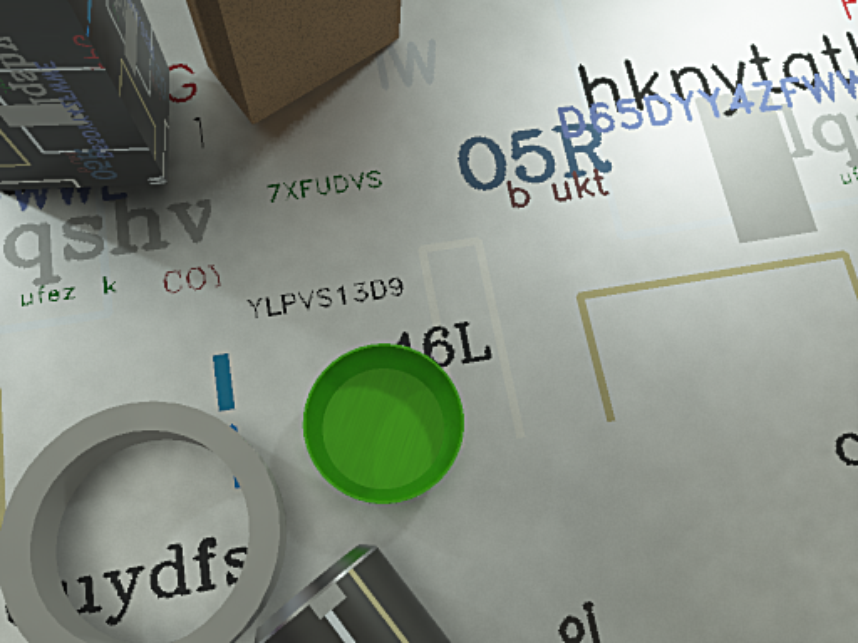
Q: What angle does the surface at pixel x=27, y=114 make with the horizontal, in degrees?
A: 90 degrees.
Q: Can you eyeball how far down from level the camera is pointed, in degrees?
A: 73 degrees.
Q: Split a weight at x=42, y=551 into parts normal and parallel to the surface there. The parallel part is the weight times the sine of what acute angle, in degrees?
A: 90 degrees.
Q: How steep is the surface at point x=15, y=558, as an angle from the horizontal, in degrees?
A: 0 degrees.
